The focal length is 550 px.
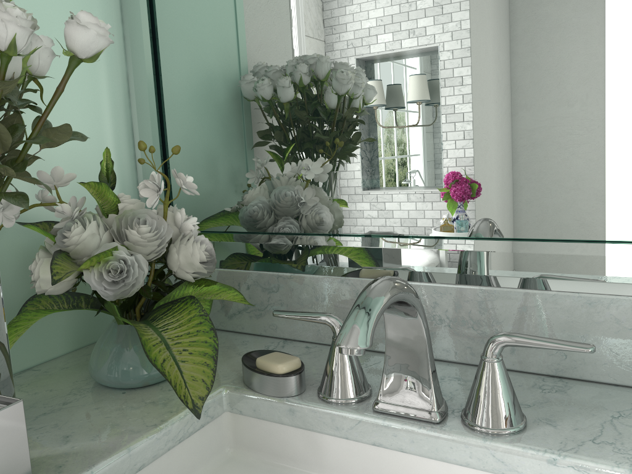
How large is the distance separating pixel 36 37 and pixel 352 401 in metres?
0.71

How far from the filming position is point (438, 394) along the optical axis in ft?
2.41

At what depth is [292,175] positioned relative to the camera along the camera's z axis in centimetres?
104

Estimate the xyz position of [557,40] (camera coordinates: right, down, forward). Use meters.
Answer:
(0.35, -0.25, 0.79)

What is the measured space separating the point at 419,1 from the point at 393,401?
61 cm

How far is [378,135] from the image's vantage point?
3.09ft

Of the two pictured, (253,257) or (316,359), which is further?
(253,257)

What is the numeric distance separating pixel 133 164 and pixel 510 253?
2.68 feet

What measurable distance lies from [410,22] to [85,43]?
0.49m

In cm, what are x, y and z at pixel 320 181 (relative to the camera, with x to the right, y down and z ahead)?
(1, -6, 101)

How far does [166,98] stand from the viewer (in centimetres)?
117

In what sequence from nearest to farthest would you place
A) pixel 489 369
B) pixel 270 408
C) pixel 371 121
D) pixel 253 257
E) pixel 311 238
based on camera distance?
pixel 489 369, pixel 270 408, pixel 371 121, pixel 311 238, pixel 253 257

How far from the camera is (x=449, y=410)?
0.75 m

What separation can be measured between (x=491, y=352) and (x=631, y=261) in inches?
9.9

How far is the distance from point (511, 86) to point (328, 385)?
0.52 m

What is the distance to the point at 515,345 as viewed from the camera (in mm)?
682

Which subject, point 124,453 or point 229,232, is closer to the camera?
point 124,453

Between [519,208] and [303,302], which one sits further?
[303,302]

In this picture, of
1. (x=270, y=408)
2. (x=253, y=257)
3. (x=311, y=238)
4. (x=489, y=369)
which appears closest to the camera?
(x=489, y=369)

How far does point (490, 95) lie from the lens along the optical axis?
33.1 inches

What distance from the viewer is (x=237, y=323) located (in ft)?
3.71

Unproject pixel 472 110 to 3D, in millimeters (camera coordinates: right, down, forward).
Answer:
(245, -163, 858)

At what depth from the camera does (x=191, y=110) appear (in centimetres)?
114
